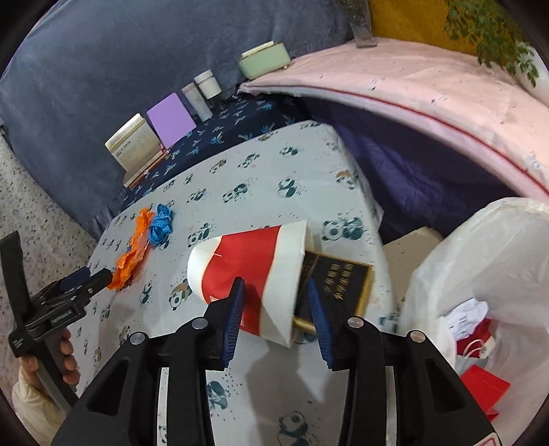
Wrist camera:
- point (225, 136) distance to camera (mm): 584
- d(point (294, 284), point (177, 295)) (mm): 146
- point (337, 266) depth from viewpoint (mm): 136
- point (395, 317) / point (337, 266) distance (mm): 54
- point (400, 189) minus point (276, 134) depth (mm): 186
- point (294, 284) z distance from camera (mm): 119
- distance camera to point (177, 295) (mm): 202
- point (395, 317) depth from viewpoint (mm): 114
